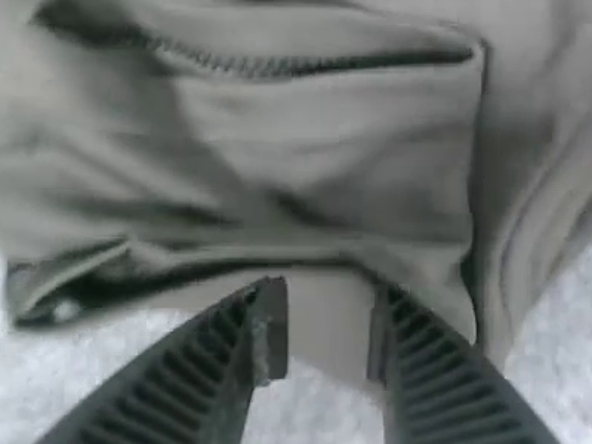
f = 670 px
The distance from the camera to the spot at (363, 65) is 15.7 cm.
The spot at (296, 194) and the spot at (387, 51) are 4.3 cm apart.
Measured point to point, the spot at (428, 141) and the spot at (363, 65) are 2.5 cm apart.
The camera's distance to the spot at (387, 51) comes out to 15.4 cm.
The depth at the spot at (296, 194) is 17.0 cm.
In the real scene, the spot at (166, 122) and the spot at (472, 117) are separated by 7.5 cm, point to point.
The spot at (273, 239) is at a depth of 17.3 cm.
